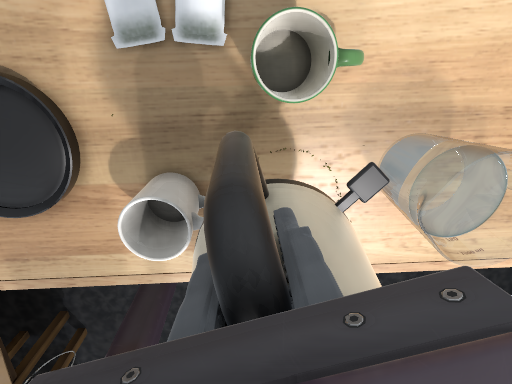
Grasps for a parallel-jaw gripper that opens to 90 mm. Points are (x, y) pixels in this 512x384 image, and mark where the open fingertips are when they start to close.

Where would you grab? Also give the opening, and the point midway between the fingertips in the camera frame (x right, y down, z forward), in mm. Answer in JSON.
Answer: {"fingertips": [[289, 1], [325, 91]], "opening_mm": 90, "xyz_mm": [52, -141, 295]}

